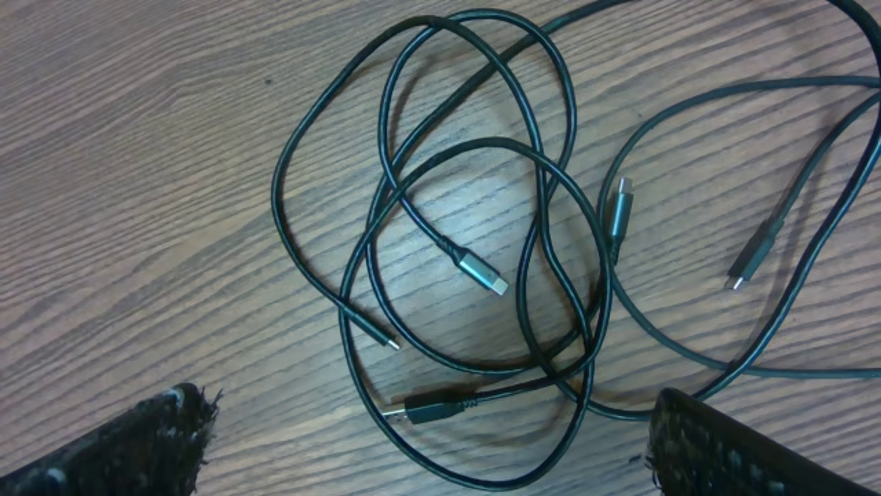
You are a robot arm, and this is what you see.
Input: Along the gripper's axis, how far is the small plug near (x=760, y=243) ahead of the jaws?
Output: 13 cm
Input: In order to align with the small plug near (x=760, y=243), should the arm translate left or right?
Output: Right
